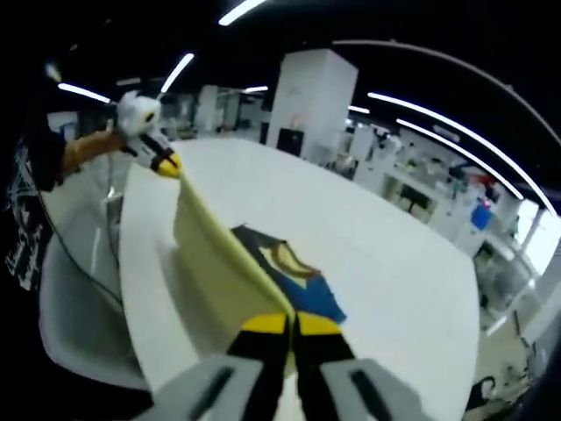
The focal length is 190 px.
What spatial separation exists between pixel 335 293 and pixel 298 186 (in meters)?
0.55

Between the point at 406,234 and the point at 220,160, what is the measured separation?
1011 millimetres

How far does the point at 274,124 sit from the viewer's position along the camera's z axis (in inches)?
116.77

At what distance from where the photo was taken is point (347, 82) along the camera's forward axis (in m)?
2.49

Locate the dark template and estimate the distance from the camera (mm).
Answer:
[285,272], 377 mm

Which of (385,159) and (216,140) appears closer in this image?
(216,140)

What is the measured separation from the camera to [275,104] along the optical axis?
111.65 inches

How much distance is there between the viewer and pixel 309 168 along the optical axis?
1100 millimetres

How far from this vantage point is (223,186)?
69.1 centimetres

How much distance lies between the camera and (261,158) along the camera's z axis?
1.13 m

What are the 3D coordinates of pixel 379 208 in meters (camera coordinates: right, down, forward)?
(0.427, -0.080, 0.775)

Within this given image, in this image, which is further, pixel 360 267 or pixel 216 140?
pixel 216 140

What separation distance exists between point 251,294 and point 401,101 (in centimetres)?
533.0

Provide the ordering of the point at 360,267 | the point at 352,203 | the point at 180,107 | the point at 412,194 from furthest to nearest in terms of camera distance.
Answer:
the point at 180,107 > the point at 412,194 > the point at 352,203 > the point at 360,267

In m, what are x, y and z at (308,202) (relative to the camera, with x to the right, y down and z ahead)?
(0.077, -0.088, 0.688)

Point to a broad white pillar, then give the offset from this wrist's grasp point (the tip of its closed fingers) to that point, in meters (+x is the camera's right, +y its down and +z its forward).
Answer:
(314, 96), offset (0.406, -2.081, 2.238)

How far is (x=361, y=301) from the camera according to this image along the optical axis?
1.108 ft

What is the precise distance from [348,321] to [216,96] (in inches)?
234.70

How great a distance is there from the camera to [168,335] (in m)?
0.21
